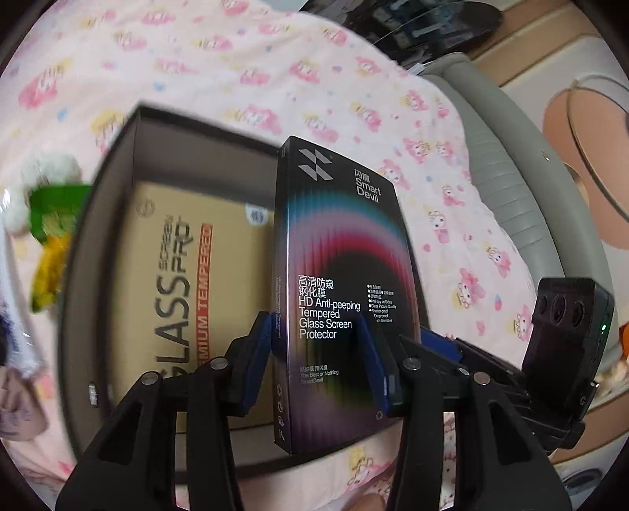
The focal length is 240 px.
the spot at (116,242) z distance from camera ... 15.1 cm
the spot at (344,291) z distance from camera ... 12.5 cm
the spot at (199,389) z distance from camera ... 6.1 cm
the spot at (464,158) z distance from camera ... 69.1 cm
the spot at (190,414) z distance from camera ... 5.1 cm
